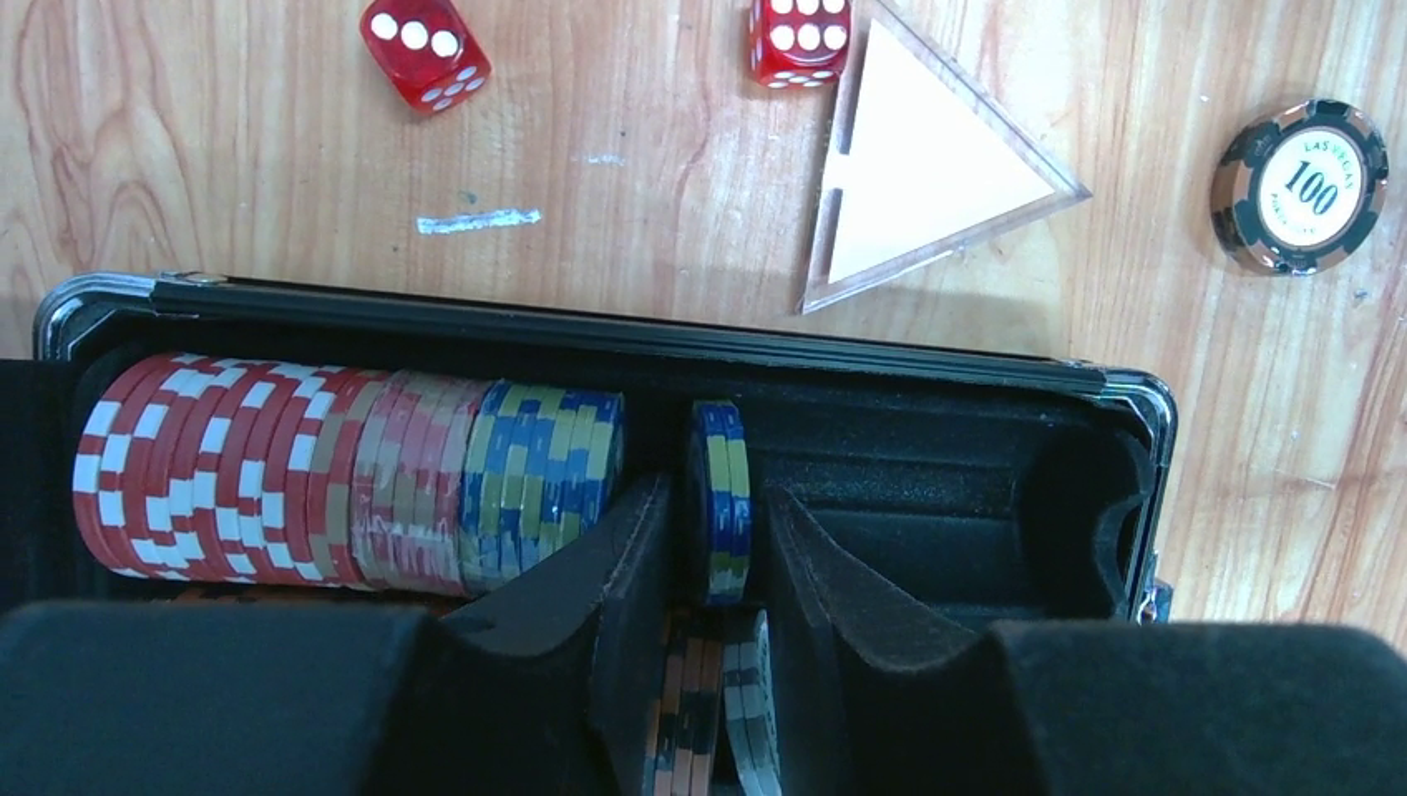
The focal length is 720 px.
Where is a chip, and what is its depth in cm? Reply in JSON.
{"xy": [1301, 169], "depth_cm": 16.4}
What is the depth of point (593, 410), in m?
0.123
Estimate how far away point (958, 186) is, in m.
0.156
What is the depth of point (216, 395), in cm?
11.4
